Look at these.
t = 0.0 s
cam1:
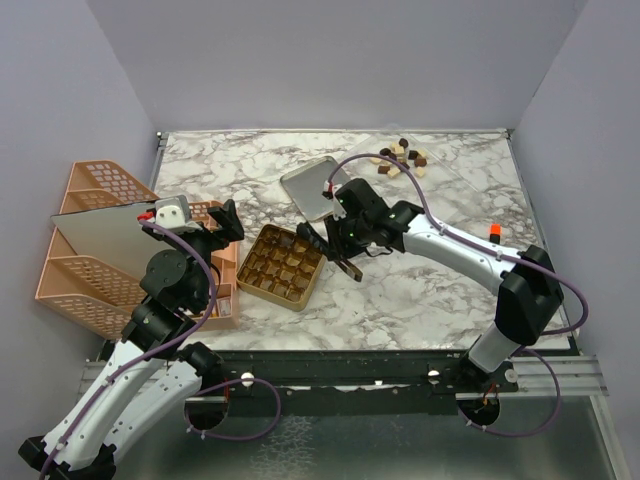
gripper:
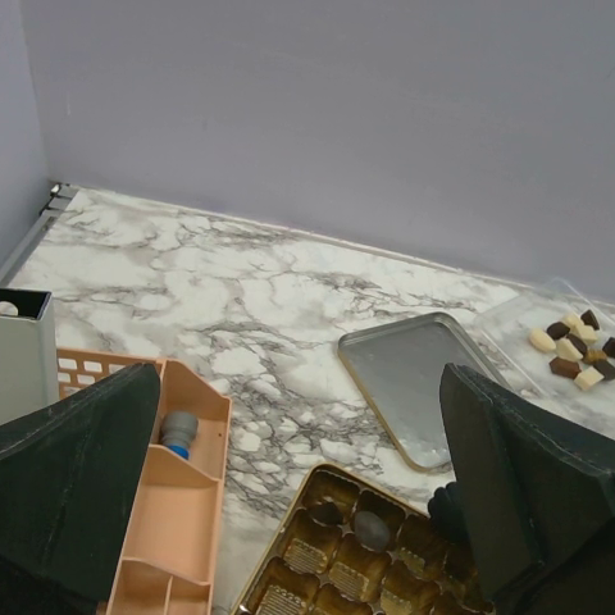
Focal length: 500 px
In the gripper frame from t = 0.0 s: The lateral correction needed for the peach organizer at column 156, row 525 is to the left.
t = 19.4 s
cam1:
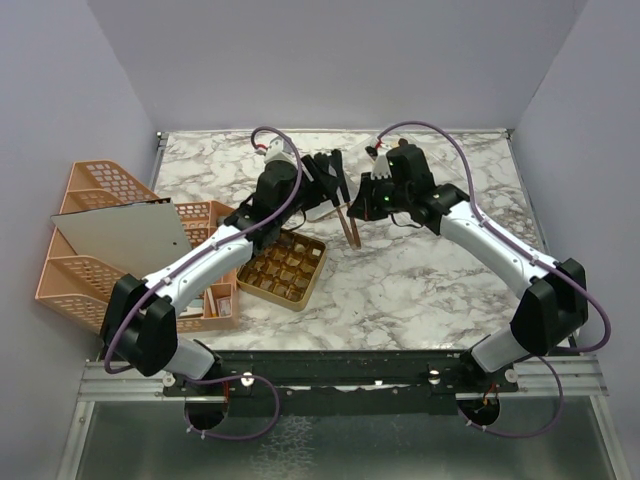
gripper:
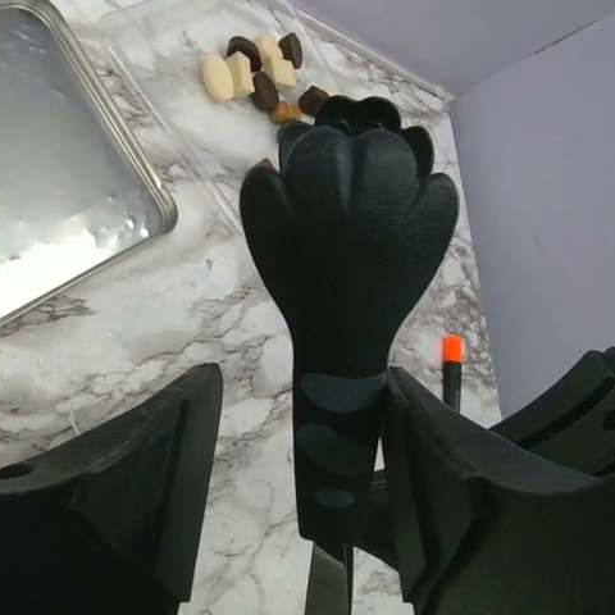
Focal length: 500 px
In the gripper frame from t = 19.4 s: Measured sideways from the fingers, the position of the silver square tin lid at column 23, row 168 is 18.5 centimeters to the left.
